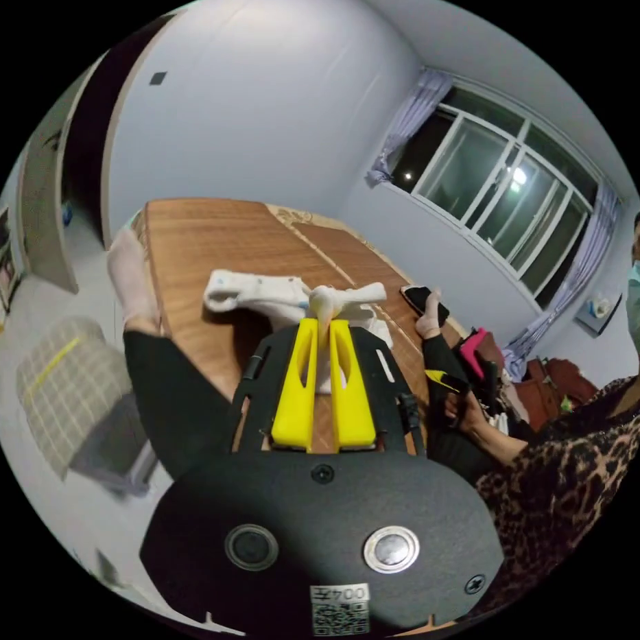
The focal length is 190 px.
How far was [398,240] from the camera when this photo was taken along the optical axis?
7.783 ft

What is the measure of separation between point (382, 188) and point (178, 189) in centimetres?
247.7

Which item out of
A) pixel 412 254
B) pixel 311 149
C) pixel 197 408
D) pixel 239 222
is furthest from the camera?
pixel 412 254

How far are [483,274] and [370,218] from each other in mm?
1706

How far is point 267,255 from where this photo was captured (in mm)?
827

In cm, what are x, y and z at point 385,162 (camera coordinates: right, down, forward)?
(90.2, -219.3, 208.1)

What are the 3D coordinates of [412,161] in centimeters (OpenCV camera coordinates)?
(128.1, -222.2, 199.1)

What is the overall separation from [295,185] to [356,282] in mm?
1751

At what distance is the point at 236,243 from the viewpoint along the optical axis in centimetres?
79.4

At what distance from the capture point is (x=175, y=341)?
1.263ft

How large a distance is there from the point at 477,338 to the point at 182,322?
4.185ft

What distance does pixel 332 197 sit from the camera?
8.038 ft

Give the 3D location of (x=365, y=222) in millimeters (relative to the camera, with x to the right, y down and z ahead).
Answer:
(652, -1416, 2578)

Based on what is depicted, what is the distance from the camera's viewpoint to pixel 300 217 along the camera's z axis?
142.9cm

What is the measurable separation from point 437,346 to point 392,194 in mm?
2393

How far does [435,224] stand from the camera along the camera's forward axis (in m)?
2.034

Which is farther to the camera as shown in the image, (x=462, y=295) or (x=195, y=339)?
(x=462, y=295)

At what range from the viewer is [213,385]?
31.9cm

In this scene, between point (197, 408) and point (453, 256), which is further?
point (453, 256)

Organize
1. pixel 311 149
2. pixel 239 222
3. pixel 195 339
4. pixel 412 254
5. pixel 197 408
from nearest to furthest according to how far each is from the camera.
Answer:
pixel 197 408, pixel 195 339, pixel 239 222, pixel 311 149, pixel 412 254

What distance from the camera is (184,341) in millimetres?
396

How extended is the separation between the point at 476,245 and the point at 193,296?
8.942 feet

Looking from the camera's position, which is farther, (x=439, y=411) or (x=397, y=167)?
(x=397, y=167)
